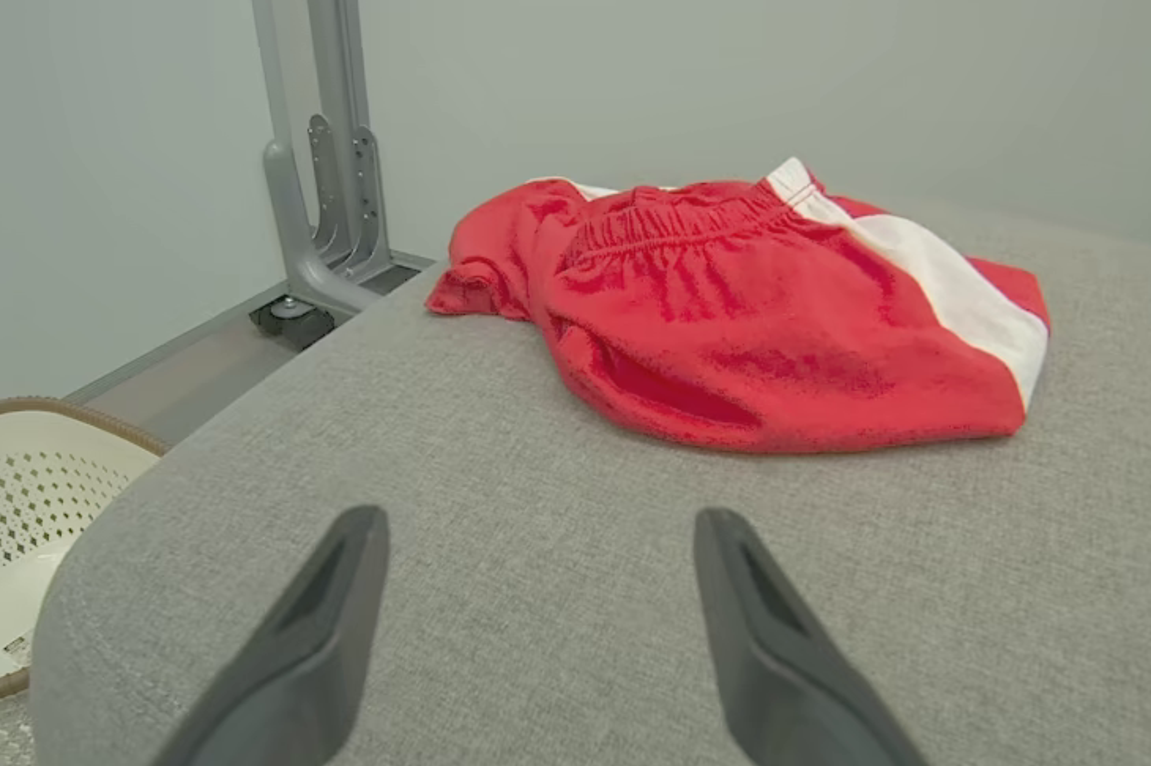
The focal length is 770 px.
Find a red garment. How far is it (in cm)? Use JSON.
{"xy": [765, 322], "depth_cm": 25.7}
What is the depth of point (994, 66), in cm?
65.0
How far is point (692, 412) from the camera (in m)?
0.27
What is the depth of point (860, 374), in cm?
25.4
